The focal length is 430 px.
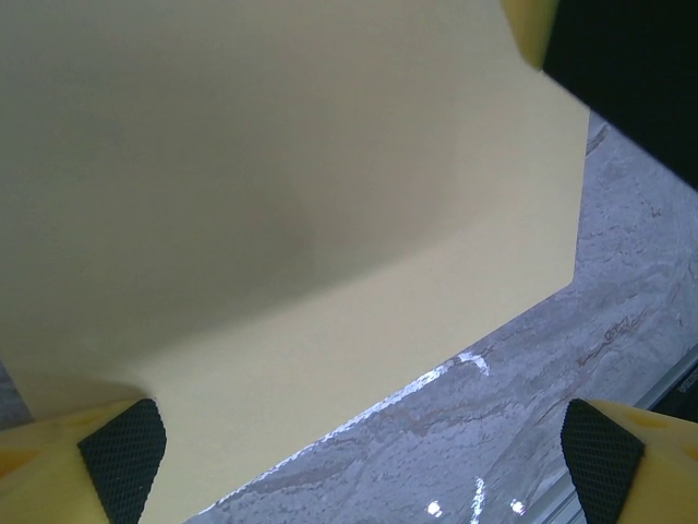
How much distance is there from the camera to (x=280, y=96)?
0.297 ft

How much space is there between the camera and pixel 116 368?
0.283 feet

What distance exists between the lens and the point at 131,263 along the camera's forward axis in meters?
0.082

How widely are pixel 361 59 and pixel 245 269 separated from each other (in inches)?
2.18

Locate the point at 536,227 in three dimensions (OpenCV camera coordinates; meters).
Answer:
(0.069, -0.013, 0.162)

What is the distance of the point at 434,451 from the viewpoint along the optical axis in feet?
0.540

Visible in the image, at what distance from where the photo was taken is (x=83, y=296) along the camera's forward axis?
0.079 m

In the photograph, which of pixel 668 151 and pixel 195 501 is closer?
pixel 668 151

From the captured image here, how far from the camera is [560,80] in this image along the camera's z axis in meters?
0.071

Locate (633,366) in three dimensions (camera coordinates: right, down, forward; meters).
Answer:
(0.181, 0.067, 0.275)

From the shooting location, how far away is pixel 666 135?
6.3 cm

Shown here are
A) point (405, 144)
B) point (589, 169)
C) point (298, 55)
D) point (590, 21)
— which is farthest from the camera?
point (589, 169)

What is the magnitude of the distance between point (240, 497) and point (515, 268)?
0.394ft

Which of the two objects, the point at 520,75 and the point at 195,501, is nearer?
the point at 195,501

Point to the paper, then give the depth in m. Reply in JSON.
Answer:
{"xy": [274, 218], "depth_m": 0.098}

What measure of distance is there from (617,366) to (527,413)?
0.097m

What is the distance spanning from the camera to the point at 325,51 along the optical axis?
3.69 inches

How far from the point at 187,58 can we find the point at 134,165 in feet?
0.072
